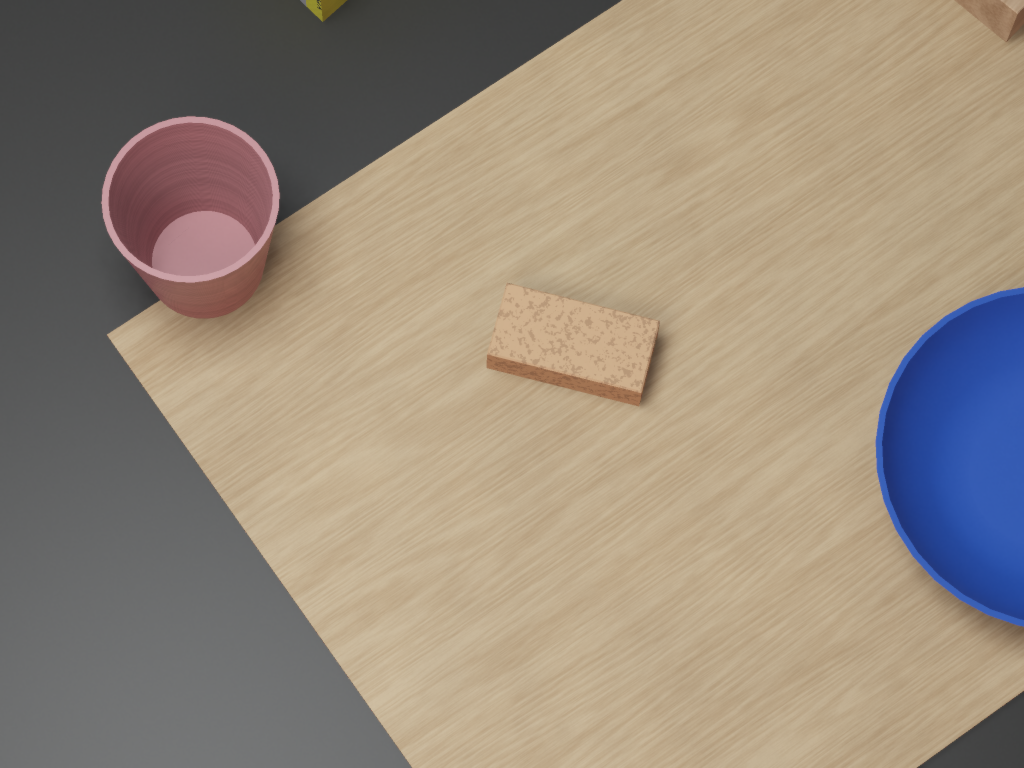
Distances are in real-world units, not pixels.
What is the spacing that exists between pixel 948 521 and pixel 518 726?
22.1 cm

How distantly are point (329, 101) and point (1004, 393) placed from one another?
35.3 centimetres

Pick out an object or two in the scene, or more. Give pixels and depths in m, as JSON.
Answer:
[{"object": "cup", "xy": [193, 213], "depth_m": 1.528}]

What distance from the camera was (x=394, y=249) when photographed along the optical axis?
60.17 inches

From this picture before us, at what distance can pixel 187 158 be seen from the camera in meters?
1.483

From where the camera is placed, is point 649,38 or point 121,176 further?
point 649,38

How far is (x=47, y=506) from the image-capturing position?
1.490m

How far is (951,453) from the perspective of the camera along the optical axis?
58.93 inches

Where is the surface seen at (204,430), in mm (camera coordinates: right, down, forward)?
(-144, 22, 1500)

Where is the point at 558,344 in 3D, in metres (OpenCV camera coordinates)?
(0.022, -0.018, 1.491)

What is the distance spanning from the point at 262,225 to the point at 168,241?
57 mm

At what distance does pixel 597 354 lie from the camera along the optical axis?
4.888 feet

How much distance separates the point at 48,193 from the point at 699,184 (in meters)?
0.312

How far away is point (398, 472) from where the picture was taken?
4.904 ft

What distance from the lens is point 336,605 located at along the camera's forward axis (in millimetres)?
1475

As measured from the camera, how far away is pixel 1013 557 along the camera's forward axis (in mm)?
1482
